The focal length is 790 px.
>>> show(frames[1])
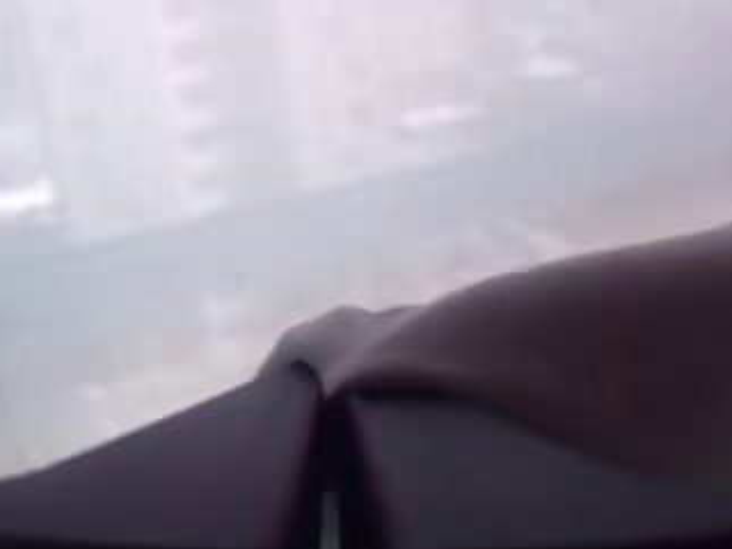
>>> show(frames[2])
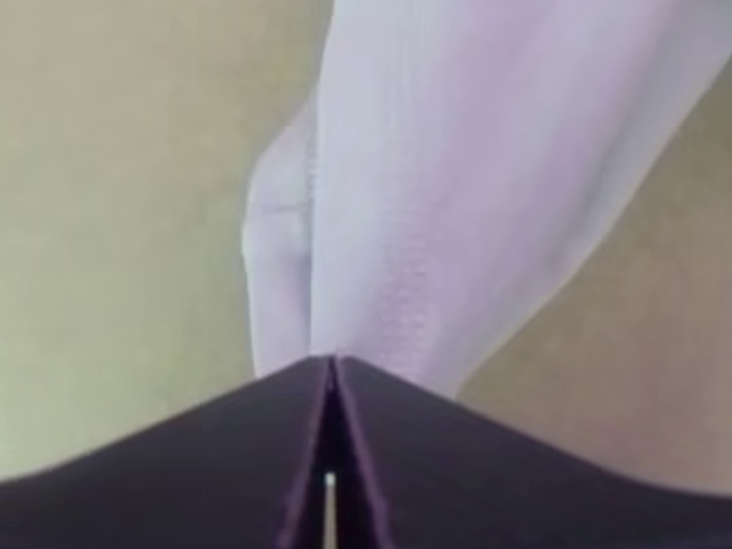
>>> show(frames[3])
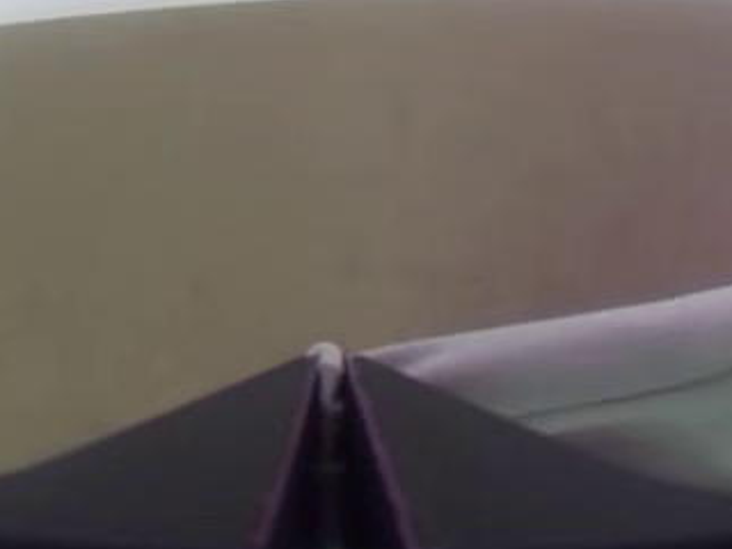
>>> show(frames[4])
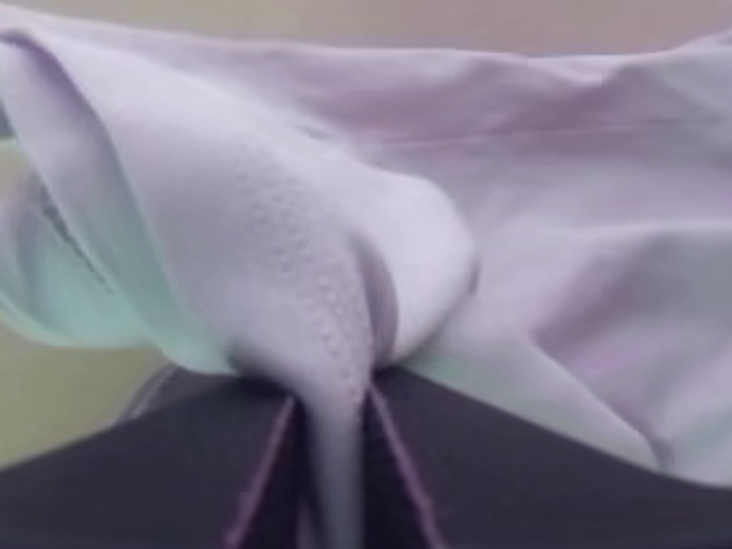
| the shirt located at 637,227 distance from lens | 28.4 cm |
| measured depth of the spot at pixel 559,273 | 27.5 cm |
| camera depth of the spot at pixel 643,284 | 28.2 cm |
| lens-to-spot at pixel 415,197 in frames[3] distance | 30.5 cm |
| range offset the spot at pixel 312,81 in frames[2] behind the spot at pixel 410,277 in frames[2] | 5.9 cm |
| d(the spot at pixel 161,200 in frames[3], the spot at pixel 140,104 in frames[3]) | 5.0 cm |
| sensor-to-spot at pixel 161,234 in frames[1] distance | 69.4 cm |
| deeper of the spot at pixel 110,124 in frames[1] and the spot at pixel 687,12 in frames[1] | The spot at pixel 687,12 in frames[1] |
